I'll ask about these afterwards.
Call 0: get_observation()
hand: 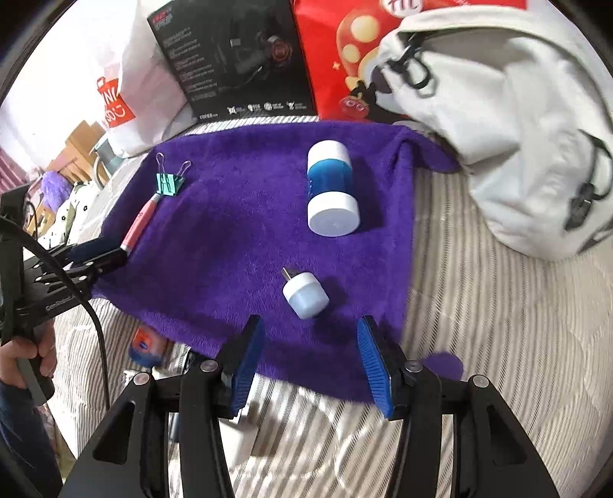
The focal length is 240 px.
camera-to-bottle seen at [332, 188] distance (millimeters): 155
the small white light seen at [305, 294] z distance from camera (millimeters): 139
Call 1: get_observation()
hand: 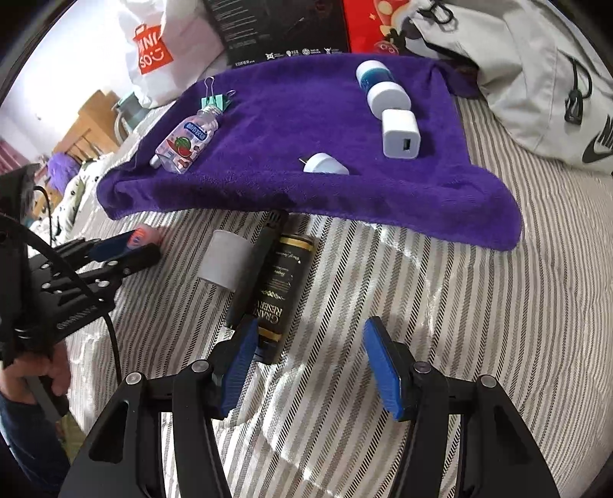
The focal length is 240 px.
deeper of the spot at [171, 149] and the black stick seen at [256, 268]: spot at [171, 149]
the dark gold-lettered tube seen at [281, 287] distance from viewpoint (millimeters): 131
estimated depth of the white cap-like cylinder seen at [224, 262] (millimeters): 131
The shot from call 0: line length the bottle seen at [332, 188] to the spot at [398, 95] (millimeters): 98
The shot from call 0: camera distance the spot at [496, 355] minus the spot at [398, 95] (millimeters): -24
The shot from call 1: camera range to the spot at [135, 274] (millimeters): 175
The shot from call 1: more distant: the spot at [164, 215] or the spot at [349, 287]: spot at [164, 215]
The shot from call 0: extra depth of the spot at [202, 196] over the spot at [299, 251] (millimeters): 51
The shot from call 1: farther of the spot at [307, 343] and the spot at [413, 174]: spot at [413, 174]
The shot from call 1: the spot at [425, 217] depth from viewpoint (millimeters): 116
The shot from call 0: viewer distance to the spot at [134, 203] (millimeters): 240
